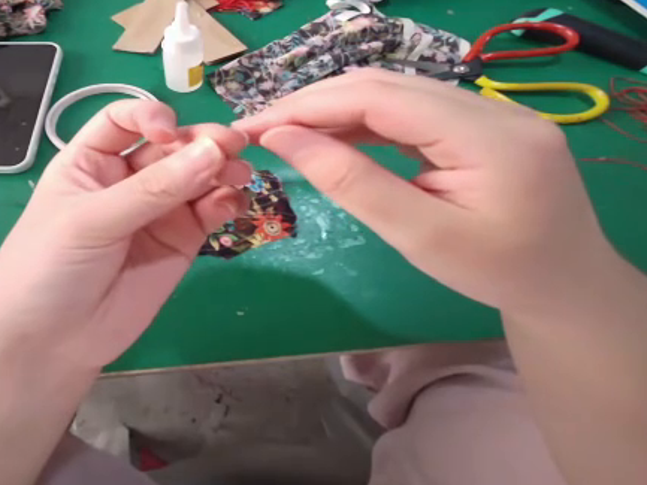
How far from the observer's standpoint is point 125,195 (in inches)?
5.02

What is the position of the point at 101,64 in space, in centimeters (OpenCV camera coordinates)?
(-17.3, -18.2, 31.7)

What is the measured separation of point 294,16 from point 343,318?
32.7cm

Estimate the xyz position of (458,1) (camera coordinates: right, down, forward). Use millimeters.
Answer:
(133, -295, 423)

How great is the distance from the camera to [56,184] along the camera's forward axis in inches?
5.65

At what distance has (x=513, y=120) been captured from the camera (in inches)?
4.68

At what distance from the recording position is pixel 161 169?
128mm

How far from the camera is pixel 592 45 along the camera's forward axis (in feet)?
1.386

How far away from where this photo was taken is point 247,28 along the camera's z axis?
362mm

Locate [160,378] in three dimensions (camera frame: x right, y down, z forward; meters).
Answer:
(-0.289, 0.306, 0.900)

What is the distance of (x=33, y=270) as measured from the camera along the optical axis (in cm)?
12.7

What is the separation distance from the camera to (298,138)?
0.412 feet

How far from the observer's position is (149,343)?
0.886ft
